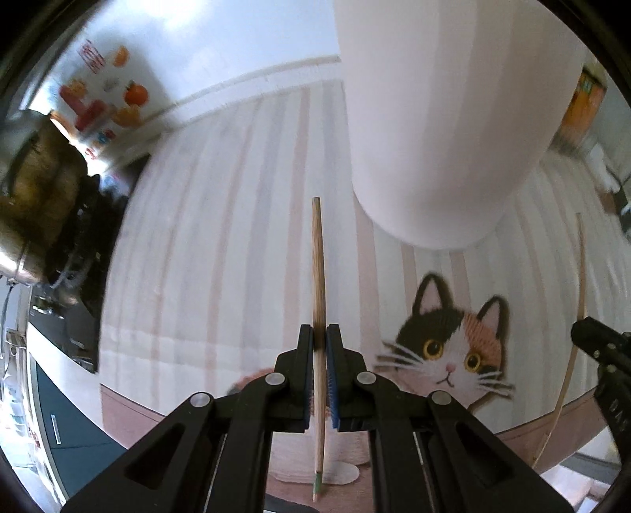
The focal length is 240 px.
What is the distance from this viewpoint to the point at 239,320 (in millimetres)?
206

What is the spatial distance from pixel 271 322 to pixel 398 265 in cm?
11.9

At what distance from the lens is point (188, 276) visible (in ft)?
0.765

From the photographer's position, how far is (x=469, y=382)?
0.153 meters

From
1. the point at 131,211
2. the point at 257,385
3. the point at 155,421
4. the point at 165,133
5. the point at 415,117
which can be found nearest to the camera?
the point at 257,385

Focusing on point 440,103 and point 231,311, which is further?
point 231,311

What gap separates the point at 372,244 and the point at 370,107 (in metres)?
0.122

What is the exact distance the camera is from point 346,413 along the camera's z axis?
62mm

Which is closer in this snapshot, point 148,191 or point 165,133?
point 148,191

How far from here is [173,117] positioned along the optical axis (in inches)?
13.25

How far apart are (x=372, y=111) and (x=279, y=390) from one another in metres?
0.134

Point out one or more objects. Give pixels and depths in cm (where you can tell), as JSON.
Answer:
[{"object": "wooden chopstick", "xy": [318, 272], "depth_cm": 12.8}, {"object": "striped cat-print mat", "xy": [205, 253], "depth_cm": 23.8}, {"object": "tall white holder", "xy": [442, 118], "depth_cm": 8.2}, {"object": "pot", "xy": [36, 190]}]

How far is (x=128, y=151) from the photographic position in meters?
0.382

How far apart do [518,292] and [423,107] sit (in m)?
0.188

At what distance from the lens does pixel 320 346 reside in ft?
0.377

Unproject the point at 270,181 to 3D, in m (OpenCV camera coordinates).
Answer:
(-0.052, -0.096, 0.253)

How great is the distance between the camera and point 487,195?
0.401 feet

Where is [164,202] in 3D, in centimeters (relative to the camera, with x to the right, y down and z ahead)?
(-21.5, -9.2, 28.2)
